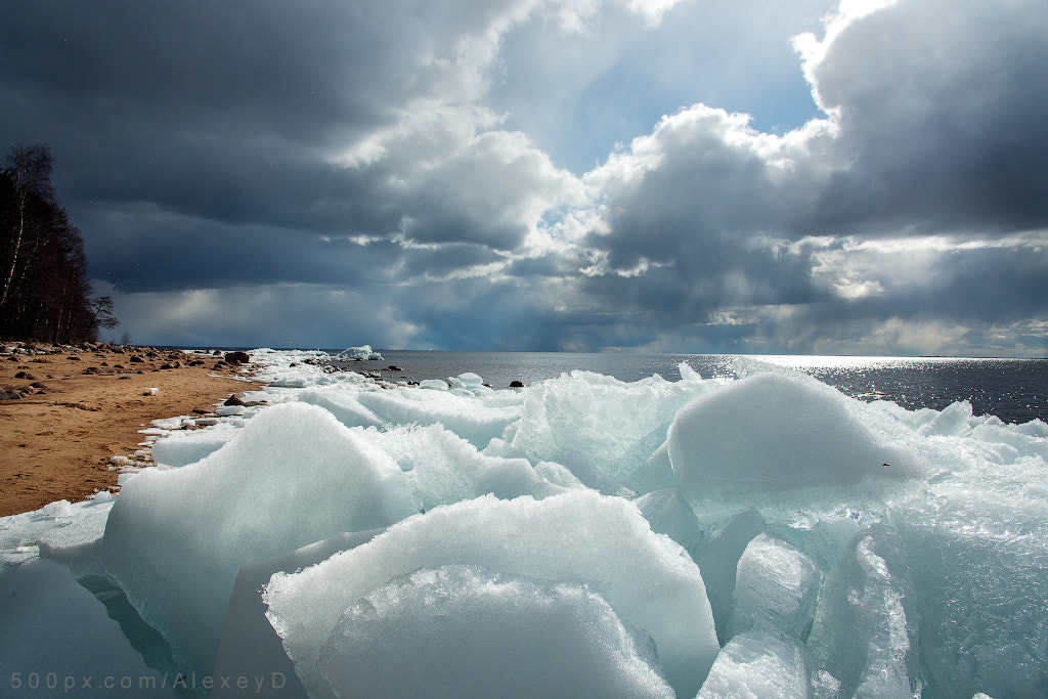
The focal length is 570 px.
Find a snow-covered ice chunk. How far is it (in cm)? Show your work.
Location: (242, 517)
Endpoints: (122, 585), (369, 444)
Size in the image = sqrt((369 - 122)^2 + (585 - 444)^2) = 284 px
True size ≈ 75.0 cm
Depth = focal length * true size / size in the image = 570 * 75.0 / 284 = 150.5 cm
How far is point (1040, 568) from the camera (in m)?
1.237
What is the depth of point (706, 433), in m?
1.709
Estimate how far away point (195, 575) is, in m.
1.407
